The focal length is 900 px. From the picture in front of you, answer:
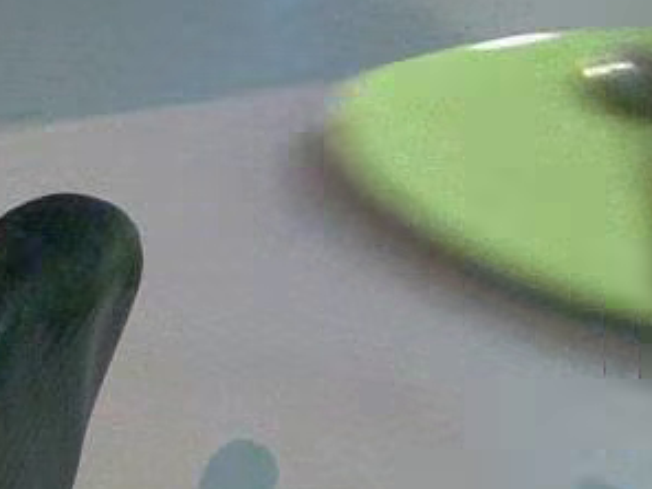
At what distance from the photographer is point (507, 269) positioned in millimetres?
266

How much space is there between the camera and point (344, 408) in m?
0.217

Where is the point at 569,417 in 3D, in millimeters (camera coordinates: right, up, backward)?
(58, -41, -216)

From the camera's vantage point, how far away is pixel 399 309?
250 mm

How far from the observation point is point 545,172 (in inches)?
12.25

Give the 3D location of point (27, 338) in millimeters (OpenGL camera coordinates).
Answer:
(-25, -8, -75)

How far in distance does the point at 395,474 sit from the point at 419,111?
0.556 ft

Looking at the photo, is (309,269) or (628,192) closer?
(309,269)

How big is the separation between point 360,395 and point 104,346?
5.21 inches

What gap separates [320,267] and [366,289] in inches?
0.66

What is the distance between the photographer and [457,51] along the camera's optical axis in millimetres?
378

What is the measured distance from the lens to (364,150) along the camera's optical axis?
0.302m

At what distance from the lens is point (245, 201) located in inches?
11.74

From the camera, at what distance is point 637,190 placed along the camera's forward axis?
0.303m

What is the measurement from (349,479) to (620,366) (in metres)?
0.080

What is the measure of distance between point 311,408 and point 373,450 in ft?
0.064

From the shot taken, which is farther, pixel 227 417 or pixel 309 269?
pixel 309 269

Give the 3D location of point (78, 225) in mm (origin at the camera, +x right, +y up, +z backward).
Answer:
(-25, 2, -91)

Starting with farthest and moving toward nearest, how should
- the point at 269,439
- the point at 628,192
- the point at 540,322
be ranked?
the point at 628,192, the point at 540,322, the point at 269,439

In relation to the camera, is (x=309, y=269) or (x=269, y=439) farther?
(x=309, y=269)

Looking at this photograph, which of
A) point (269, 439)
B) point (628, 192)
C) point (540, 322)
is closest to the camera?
point (269, 439)

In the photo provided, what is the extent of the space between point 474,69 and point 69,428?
1.016ft

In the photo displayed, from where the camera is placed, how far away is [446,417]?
215mm
